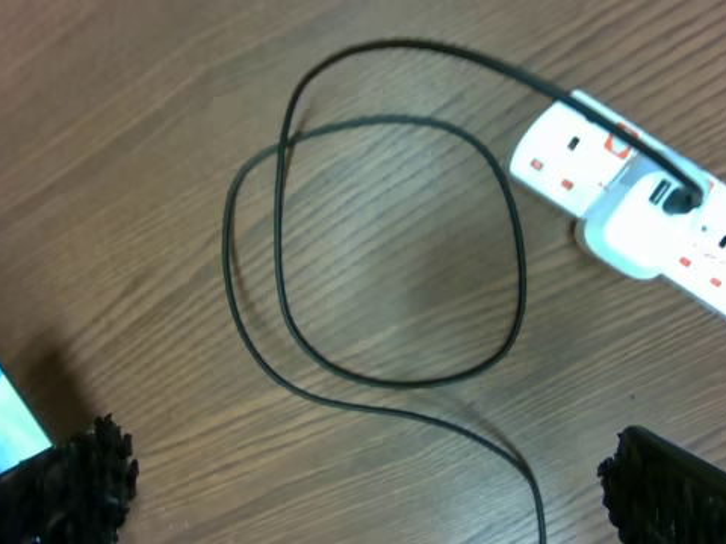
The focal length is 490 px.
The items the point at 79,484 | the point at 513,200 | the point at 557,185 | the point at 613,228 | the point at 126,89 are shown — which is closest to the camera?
the point at 79,484

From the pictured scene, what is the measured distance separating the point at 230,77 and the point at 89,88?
108 millimetres

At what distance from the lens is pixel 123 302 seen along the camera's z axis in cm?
37.6

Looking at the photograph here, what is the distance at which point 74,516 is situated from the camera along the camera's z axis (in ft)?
0.26

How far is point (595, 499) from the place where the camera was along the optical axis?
1.116 ft

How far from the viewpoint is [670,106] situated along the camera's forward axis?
30.5 centimetres

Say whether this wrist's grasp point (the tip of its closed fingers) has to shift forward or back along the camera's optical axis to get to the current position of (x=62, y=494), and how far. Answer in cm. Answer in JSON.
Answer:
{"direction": "back", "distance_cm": 1.9}

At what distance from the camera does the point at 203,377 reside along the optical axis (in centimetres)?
37.3

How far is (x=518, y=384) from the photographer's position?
13.36 inches

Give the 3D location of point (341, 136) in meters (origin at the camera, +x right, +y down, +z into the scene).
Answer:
(-0.015, -0.093, 0.338)

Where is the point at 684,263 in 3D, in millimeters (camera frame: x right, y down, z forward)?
(195, -5, 289)

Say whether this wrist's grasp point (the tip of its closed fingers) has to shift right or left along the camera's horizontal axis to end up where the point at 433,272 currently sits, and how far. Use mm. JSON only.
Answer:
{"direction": "right", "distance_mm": 46}

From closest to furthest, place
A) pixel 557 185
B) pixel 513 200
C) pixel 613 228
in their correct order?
pixel 613 228, pixel 557 185, pixel 513 200

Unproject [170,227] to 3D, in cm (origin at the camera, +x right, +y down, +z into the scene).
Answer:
(-14.1, -3.3, 36.4)

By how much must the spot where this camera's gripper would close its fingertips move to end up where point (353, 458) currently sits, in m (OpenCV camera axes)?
(-0.010, 0.104, 0.268)

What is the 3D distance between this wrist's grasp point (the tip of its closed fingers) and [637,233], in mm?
234

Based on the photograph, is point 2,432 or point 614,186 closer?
point 614,186

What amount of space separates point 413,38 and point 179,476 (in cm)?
36.7

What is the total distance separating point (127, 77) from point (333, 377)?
262 mm

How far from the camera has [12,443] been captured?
1.217 ft

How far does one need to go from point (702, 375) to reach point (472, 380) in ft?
0.50

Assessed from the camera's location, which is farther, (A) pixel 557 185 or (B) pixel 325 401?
(B) pixel 325 401

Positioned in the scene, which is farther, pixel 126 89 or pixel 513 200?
pixel 126 89

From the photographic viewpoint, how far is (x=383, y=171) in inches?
13.25

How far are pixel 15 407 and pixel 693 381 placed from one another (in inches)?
18.77

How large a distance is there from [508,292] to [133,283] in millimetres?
275

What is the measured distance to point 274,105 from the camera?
0.34 metres
